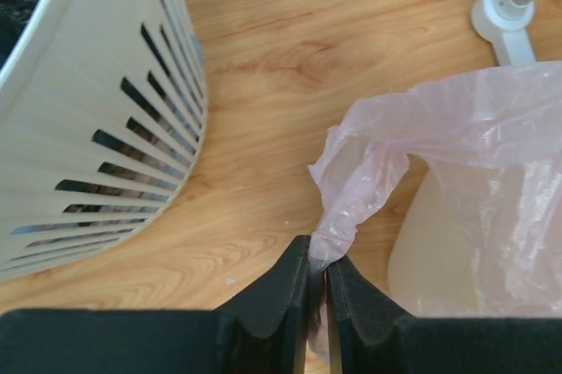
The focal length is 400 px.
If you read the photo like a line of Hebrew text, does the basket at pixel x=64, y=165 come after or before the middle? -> after
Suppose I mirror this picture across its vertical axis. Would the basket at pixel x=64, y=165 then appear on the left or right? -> right
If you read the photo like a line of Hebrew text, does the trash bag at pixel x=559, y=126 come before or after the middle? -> before
